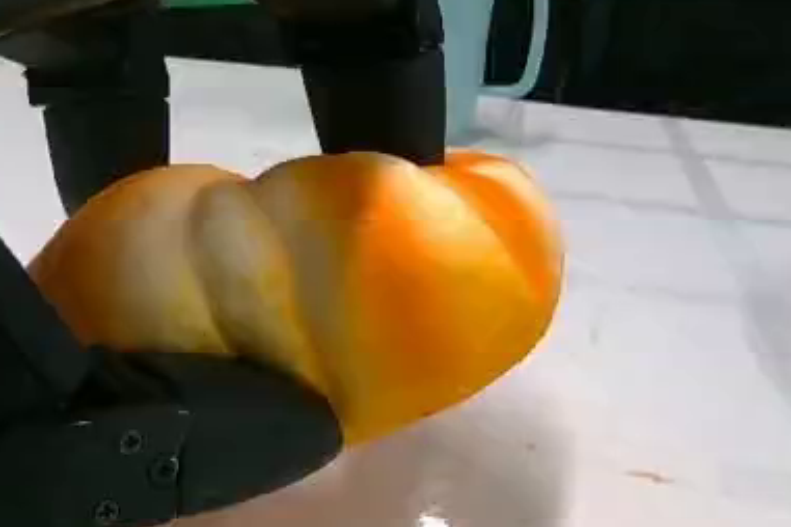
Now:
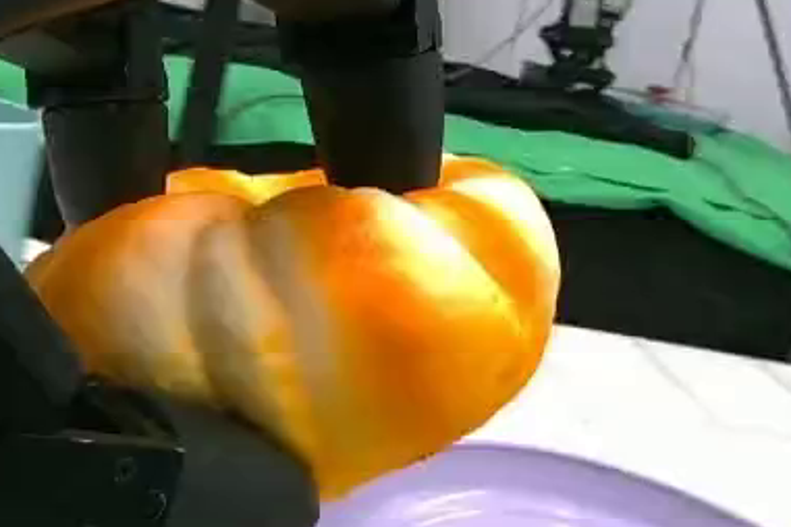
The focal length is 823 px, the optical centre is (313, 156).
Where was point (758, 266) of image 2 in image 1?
out of view
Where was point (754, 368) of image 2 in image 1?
out of view
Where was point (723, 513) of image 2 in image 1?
out of view
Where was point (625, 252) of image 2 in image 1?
out of view
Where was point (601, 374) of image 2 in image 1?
out of view
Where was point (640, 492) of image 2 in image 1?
out of view
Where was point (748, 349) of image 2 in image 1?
out of view
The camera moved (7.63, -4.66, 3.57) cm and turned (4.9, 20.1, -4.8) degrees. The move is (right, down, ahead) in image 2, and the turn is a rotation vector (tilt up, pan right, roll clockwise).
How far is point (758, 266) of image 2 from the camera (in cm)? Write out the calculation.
In image 1: out of view, so can't triangulate
Depth ~ 54.9 cm
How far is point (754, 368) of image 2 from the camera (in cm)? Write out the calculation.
In image 1: out of view, so can't triangulate
Depth ~ 53.8 cm
